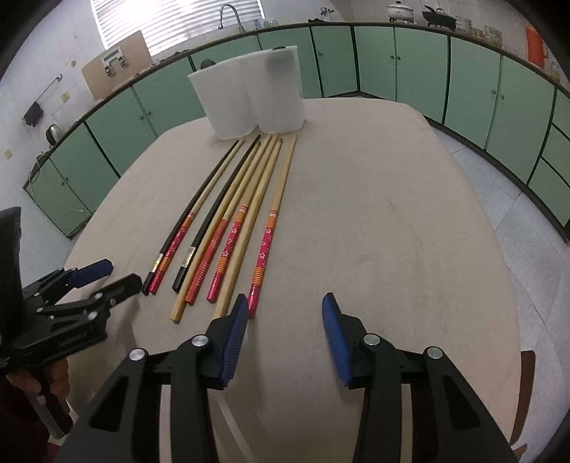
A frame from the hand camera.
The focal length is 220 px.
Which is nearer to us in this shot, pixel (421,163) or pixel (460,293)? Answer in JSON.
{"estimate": "pixel (460,293)"}
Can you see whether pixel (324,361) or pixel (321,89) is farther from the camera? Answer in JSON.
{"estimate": "pixel (321,89)"}
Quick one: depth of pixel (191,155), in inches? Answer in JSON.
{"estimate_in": 12.0}
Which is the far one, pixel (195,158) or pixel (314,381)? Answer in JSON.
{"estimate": "pixel (195,158)"}
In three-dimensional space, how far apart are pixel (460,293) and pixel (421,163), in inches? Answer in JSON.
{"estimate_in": 5.8}
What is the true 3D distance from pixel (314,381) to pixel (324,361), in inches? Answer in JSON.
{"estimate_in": 0.5}
